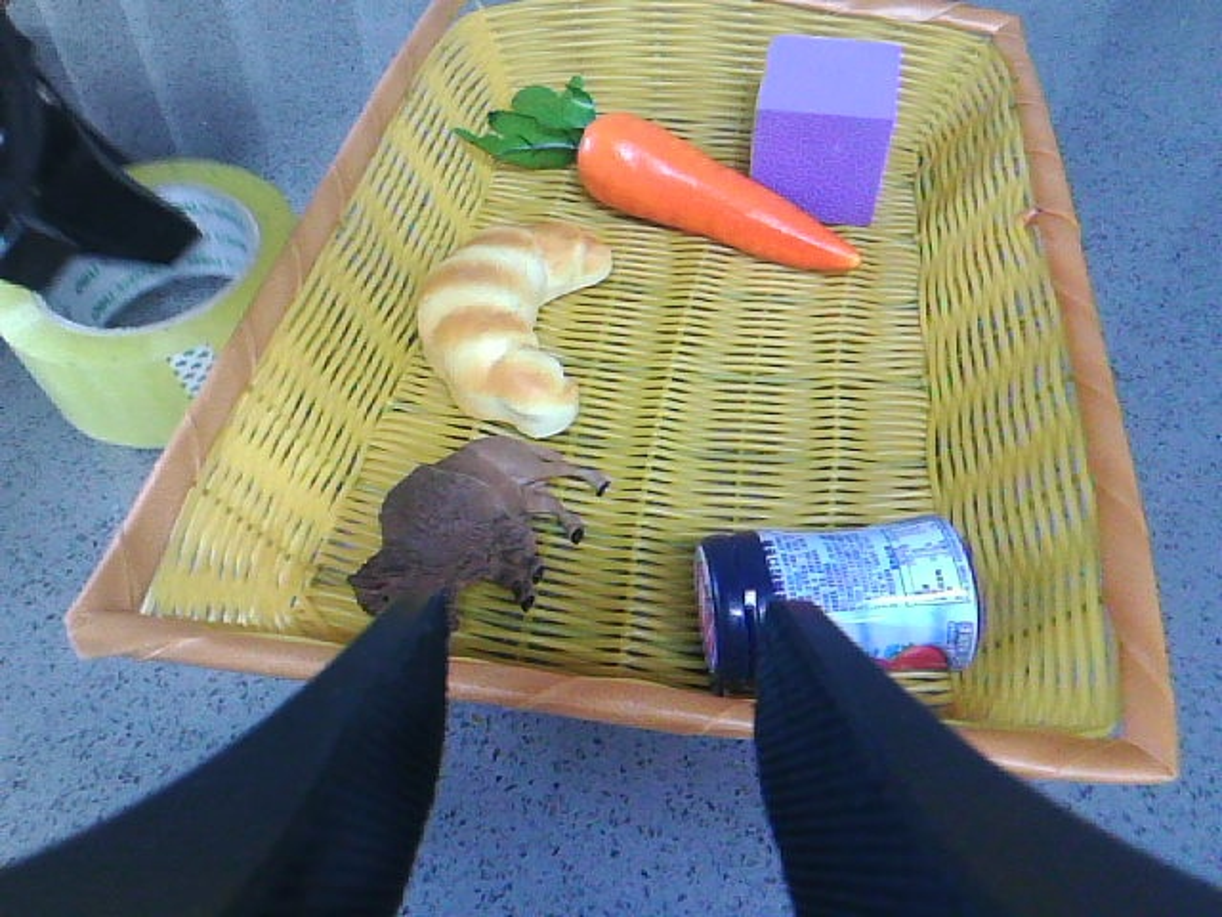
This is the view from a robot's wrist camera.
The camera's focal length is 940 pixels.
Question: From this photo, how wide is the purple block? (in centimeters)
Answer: 5.8

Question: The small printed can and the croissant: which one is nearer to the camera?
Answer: small printed can

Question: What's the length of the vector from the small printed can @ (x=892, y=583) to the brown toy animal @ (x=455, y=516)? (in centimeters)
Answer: 14.1

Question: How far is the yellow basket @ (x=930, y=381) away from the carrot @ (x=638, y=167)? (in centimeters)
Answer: 16.2

